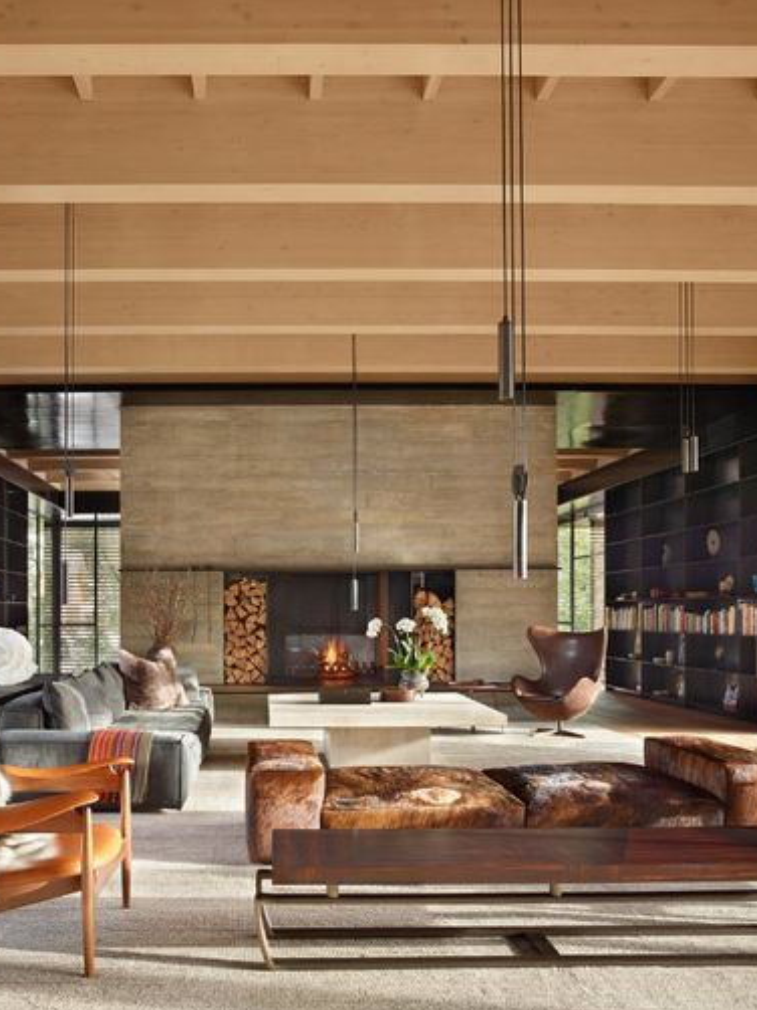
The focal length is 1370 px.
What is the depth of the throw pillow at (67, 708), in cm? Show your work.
Edges: (67, 679), (68, 730)
Real span ≈ 26.3 cm
Span in pixels = √((68 - 67)² + (730 - 679)²) = 51 px
Depth = focal length · real span / span in pixels = 1370 · 26.3 / 51 = 706.5 cm
